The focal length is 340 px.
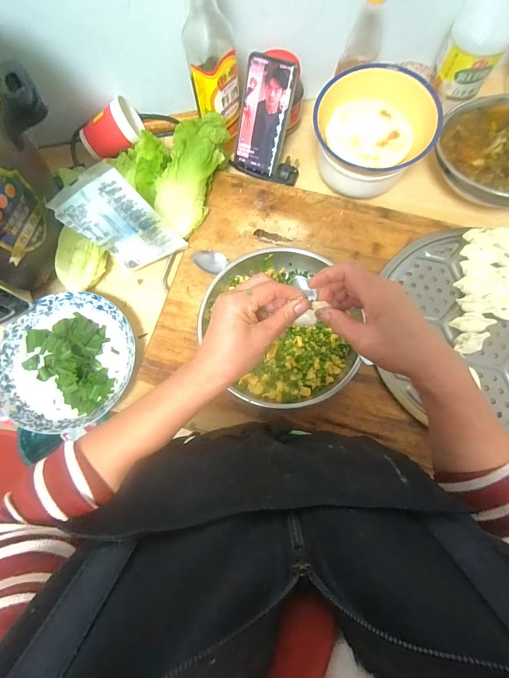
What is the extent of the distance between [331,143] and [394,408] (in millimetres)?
390

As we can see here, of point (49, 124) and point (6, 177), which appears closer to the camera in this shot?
point (6, 177)

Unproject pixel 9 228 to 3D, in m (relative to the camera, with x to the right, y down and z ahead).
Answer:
(-0.295, -0.134, 0.409)

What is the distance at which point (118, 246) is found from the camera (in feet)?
1.653

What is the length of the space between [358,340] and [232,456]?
0.146 metres

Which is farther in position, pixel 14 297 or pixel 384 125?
pixel 384 125

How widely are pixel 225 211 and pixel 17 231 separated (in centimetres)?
28.7

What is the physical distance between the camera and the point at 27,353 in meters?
0.506

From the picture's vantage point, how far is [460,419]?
0.283 meters

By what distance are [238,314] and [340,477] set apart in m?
0.156

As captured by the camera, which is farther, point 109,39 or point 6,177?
point 109,39

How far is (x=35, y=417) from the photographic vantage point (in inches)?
18.55

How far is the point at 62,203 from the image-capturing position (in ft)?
1.442

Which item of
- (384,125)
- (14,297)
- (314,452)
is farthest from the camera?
(384,125)

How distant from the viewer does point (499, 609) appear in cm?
16.6

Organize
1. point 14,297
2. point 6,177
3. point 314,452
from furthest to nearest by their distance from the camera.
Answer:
point 14,297 → point 6,177 → point 314,452

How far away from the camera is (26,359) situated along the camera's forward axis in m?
0.507

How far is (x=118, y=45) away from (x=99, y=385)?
0.496 m

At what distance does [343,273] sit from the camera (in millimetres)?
301

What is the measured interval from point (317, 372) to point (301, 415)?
61 millimetres

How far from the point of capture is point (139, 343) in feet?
1.712

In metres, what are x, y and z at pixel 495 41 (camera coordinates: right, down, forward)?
(0.357, -0.440, 0.502)

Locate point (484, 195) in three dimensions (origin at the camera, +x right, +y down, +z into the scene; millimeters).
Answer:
(339, -212, 499)
